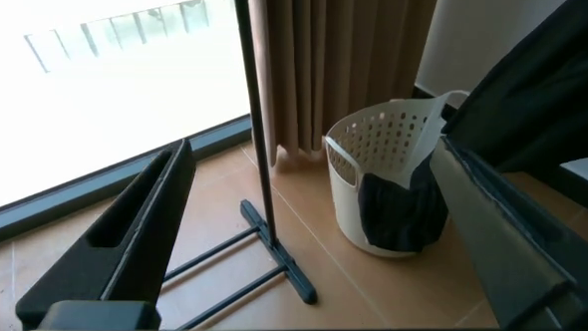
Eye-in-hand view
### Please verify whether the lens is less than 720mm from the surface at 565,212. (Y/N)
N.

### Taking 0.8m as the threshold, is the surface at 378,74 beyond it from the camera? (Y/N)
Y.

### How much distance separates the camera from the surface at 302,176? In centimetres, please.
The surface at 302,176 appears at a camera distance of 126.1cm.

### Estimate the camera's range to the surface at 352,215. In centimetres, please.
From the viewpoint of this photo, the surface at 352,215 is 95.6cm away.

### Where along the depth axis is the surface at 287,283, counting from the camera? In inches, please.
The surface at 287,283 has a depth from the camera of 38.4in.

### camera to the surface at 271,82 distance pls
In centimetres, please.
Measured from the camera, the surface at 271,82 is 103.2cm away.

